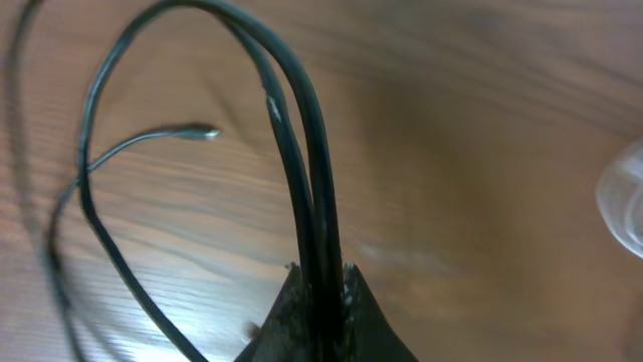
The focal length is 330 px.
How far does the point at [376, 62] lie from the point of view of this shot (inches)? Roughly 11.6 inches from the viewpoint.
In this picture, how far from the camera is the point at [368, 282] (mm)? 286 millimetres or so.
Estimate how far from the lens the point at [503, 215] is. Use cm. It's about 30.2 centimetres away.
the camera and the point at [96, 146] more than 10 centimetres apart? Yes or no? Yes.
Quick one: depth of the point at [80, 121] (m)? Estimated at 0.264 metres.
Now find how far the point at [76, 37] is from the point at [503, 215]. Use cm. Roughly 40.3 centimetres.
